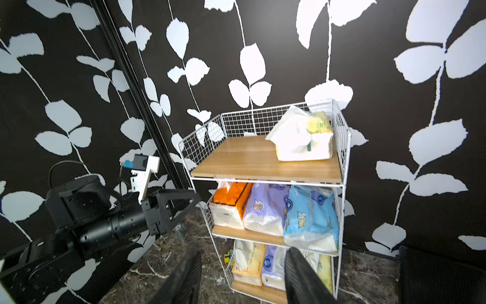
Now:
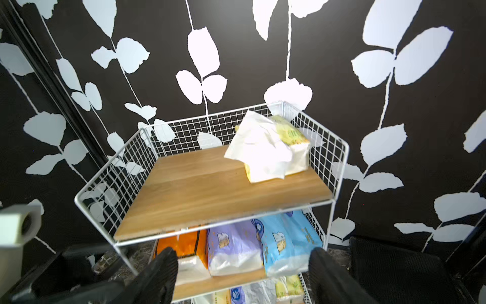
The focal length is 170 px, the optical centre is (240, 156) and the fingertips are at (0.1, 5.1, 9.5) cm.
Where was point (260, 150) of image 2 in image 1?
[288, 135]
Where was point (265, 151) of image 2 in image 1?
[291, 136]
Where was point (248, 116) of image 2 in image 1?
[289, 110]
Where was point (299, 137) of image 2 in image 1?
[324, 128]
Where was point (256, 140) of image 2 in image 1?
[287, 127]
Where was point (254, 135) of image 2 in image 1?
[287, 124]
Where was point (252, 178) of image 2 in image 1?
[280, 157]
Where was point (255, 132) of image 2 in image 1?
[289, 121]
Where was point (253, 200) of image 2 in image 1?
[278, 171]
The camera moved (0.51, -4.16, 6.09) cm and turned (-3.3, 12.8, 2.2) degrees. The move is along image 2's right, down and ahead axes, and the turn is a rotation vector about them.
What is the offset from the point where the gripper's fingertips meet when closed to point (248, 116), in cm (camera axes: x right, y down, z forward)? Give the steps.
In image 1: (289, 110)
Lens distortion: small, but non-square pixels can throw off triangulation
Depth ≈ 29.5 cm
Right of the camera ≈ 1.3 cm
Down from the camera ≈ -6.3 cm
From the fingertips = (right, down, depth) − fingertips = (1.3, -6.3, 29.5) − (0.1, 5.1, 9.5) = (1.2, -11.4, 20.0) cm
Would the fingertips close on that exact spot? no
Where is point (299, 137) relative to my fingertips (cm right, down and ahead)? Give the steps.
In image 1: (324, 128)
Lens distortion: small, but non-square pixels can throw off triangulation
Depth ≈ 25.5 cm
Right of the camera ≈ 8.8 cm
Down from the camera ≈ -2.7 cm
From the fingertips = (right, down, depth) − fingertips = (8.8, -2.7, 25.5) − (0.1, 5.1, 9.5) = (8.7, -7.8, 16.0) cm
Would the fingertips close on that exact spot? no
